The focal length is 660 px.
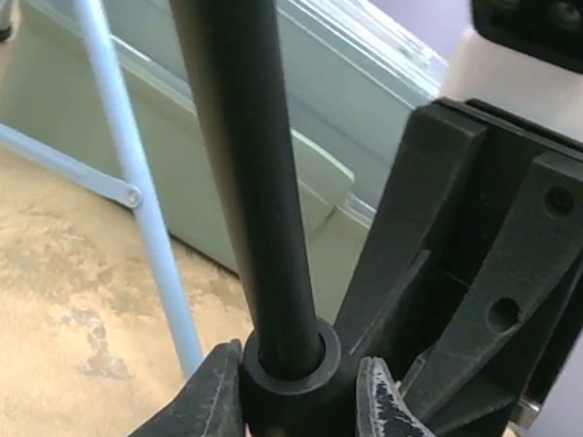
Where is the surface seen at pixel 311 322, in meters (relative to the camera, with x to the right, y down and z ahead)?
(0.004, 0.018, 0.110)

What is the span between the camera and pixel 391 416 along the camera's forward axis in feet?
0.32

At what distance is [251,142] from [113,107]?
27.6 centimetres

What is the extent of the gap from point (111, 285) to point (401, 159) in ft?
1.00

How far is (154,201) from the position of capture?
13.80 inches

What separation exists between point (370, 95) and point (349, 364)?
14.79 inches

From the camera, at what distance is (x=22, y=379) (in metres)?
0.35

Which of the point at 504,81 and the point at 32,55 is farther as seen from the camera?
the point at 32,55

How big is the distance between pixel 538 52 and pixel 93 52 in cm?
22.7

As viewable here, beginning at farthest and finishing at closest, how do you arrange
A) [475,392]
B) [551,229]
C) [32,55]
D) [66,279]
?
[32,55] > [66,279] > [475,392] > [551,229]

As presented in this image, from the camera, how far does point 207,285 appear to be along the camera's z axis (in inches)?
20.13

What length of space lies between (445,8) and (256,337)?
0.65m

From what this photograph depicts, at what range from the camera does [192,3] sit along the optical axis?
0.07 meters

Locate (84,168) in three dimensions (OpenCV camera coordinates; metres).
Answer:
(-0.106, -0.025, 0.348)

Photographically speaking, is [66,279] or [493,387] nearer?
[493,387]

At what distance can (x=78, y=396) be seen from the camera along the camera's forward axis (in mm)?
363

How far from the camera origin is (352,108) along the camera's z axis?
48.0 cm

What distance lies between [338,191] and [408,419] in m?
0.38

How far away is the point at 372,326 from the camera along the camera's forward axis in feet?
0.59

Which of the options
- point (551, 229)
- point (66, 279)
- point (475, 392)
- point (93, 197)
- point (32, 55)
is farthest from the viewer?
point (93, 197)

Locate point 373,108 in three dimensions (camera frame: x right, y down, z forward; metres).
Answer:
(0.060, -0.079, 0.478)

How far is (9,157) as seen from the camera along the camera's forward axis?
0.49 m

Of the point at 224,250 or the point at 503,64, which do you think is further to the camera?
the point at 224,250
